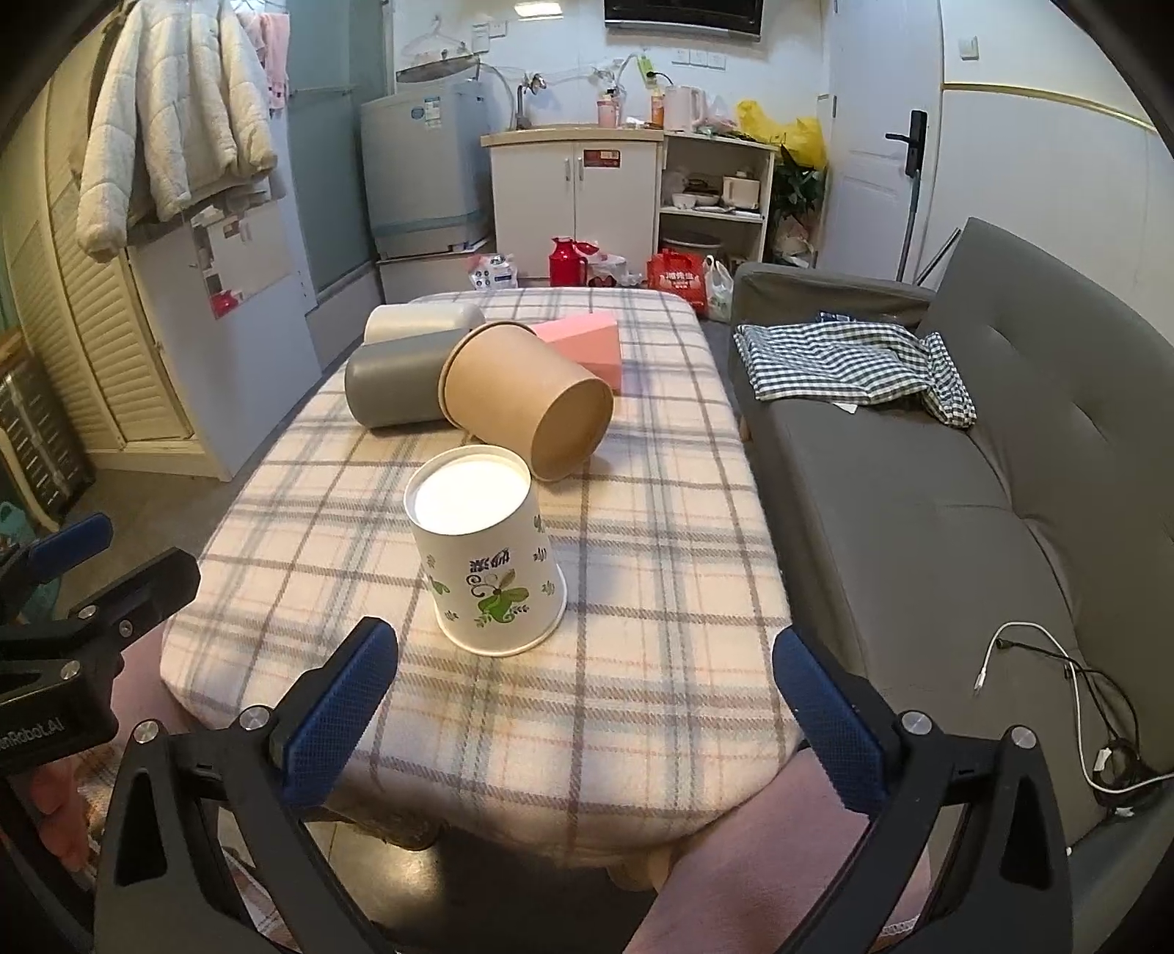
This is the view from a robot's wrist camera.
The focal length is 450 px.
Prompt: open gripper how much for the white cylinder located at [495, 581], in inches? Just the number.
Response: 2.1

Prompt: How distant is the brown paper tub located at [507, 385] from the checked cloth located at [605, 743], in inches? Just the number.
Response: 7.9

